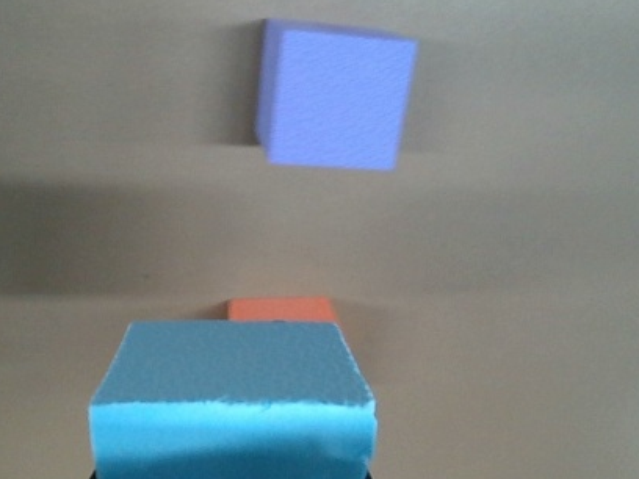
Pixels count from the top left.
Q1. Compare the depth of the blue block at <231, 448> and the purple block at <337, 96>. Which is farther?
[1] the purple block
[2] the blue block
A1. [1] the purple block

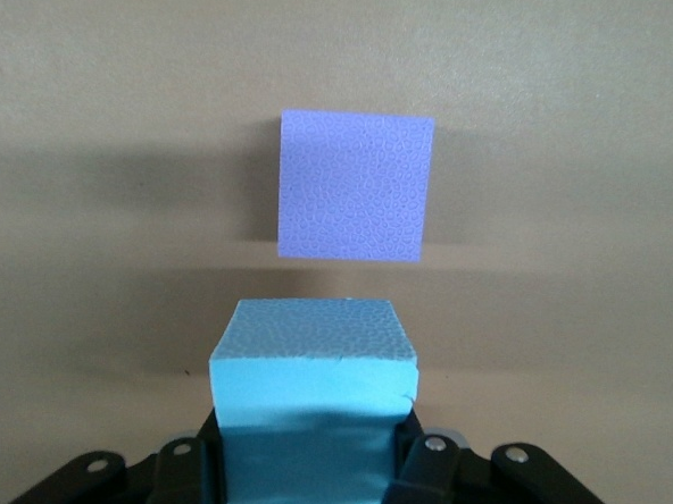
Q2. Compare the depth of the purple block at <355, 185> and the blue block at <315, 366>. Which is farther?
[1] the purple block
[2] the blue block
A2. [1] the purple block

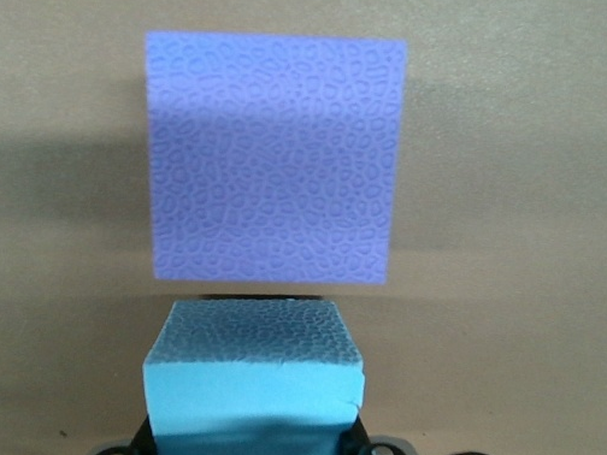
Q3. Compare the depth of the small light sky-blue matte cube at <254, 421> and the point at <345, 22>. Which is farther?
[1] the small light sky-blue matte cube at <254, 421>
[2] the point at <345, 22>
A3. [2] the point at <345, 22>

